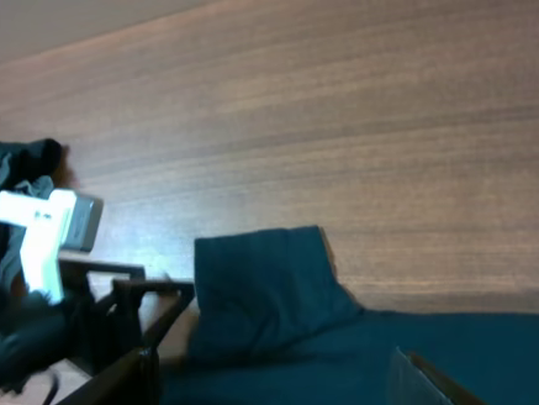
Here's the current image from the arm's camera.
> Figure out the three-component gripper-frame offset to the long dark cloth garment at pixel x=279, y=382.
right: 0.4 centimeters; down: 19.0 centimeters; forward: 17.6 centimeters
